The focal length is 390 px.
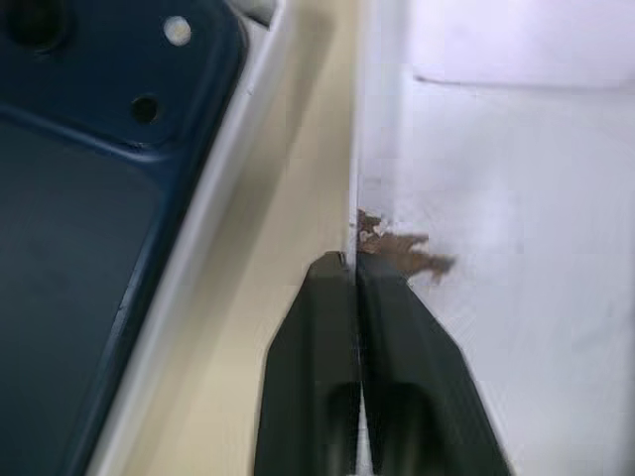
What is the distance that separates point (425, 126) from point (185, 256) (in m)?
0.080

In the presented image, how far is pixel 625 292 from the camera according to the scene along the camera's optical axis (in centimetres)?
11.4

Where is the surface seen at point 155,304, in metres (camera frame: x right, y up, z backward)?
(-0.045, -0.019, -0.111)

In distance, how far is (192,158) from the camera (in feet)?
0.341

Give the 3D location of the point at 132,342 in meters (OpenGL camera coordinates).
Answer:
(-0.051, -0.030, -0.109)

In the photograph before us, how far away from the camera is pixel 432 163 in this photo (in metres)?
0.115

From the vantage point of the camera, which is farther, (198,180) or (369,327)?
(198,180)

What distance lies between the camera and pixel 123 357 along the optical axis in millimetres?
107

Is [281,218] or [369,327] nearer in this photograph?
[369,327]

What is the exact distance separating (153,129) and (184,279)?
43 millimetres

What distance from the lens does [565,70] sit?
0.117 meters

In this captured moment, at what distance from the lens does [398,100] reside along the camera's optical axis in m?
0.115

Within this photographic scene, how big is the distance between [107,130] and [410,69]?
3.34 inches

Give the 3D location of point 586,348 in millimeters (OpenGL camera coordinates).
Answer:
(82, -33, -115)

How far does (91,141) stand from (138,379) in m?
0.067

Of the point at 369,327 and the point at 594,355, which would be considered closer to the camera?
the point at 369,327

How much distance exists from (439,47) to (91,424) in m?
0.145

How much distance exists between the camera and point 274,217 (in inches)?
4.85

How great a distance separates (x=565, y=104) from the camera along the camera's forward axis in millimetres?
117

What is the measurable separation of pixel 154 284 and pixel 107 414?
38mm

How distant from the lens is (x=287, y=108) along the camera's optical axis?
122 mm
